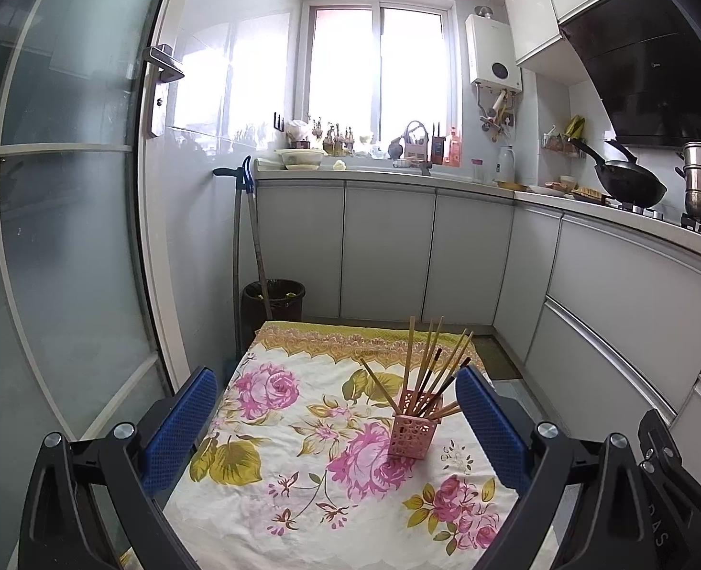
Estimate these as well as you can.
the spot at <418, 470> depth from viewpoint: 412 millimetres
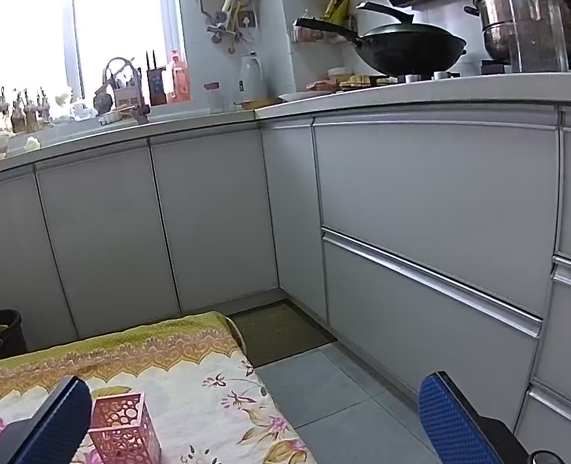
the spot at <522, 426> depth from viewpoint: 578 millimetres
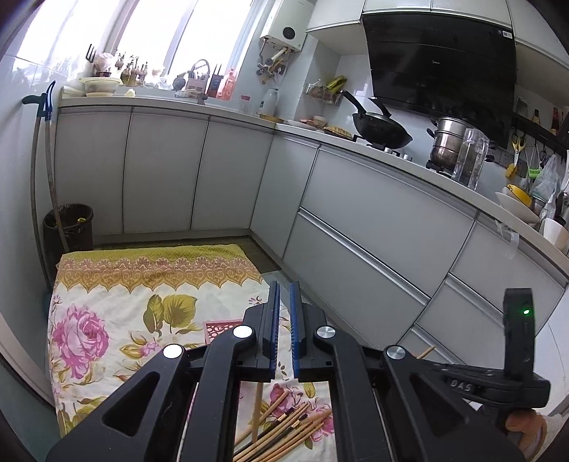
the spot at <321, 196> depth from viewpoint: 990 millimetres
